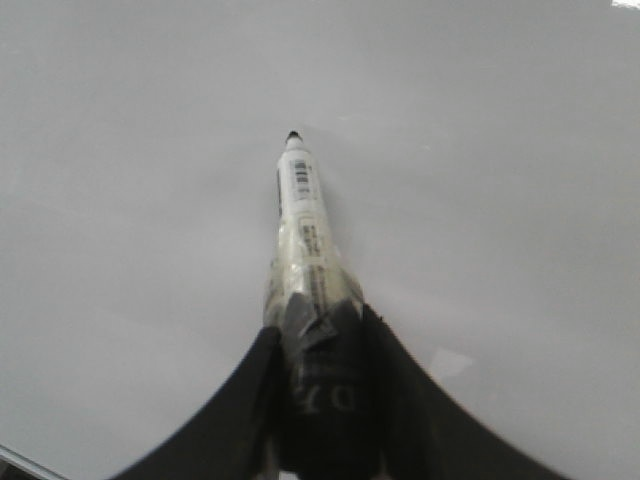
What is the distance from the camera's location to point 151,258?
287 millimetres

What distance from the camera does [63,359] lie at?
0.333 m

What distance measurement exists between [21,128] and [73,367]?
0.526 ft

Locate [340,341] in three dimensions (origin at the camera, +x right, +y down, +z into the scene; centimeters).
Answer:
(0.5, 2.5, 10.8)

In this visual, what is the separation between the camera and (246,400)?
90 millimetres

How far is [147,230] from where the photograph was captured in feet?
0.953

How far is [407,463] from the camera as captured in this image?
0.207ft

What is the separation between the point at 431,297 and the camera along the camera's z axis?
0.796 ft

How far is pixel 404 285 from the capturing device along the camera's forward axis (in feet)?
0.806

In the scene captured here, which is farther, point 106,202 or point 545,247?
point 106,202

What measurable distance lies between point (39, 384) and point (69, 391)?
30mm

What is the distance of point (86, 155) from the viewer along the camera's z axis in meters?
0.308

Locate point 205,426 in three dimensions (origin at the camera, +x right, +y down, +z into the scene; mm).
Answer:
(-19, 33, 82)

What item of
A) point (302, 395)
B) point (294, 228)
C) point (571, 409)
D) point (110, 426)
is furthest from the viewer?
point (110, 426)

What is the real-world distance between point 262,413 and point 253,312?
19.5 cm

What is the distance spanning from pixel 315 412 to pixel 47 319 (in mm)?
301

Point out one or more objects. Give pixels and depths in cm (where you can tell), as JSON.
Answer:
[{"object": "marker", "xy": [301, 221], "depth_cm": 18.8}, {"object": "board", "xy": [121, 150]}]

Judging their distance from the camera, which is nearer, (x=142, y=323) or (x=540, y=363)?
(x=540, y=363)
